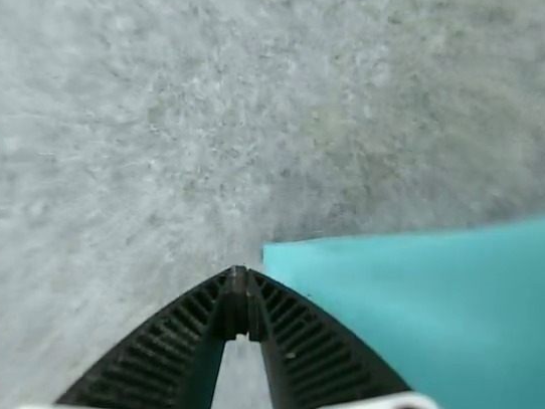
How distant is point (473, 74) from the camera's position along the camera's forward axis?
0.15 m

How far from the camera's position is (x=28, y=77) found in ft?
0.52

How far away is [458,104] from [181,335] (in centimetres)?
11.7

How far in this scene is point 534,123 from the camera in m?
0.15

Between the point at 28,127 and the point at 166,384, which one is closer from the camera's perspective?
the point at 166,384

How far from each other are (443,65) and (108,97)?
11.5 cm

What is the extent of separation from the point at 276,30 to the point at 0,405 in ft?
0.56

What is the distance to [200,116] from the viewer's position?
158mm

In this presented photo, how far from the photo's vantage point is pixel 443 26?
0.504ft

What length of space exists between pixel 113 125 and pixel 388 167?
9.7 cm

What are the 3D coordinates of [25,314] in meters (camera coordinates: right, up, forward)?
(-0.090, -0.040, 0.168)

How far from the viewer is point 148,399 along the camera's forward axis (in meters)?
0.08

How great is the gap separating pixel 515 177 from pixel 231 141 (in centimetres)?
9.7

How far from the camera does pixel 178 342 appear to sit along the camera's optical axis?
0.317 feet

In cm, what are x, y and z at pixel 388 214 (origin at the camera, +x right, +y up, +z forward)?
(4.0, -0.3, 16.0)

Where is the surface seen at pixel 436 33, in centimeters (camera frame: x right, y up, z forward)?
(5.5, 5.7, 15.4)

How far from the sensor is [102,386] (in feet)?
0.28

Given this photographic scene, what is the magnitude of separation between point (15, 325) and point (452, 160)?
0.548 ft

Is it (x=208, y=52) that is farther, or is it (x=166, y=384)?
(x=208, y=52)

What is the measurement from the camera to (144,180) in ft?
0.53

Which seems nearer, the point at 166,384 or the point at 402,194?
the point at 166,384
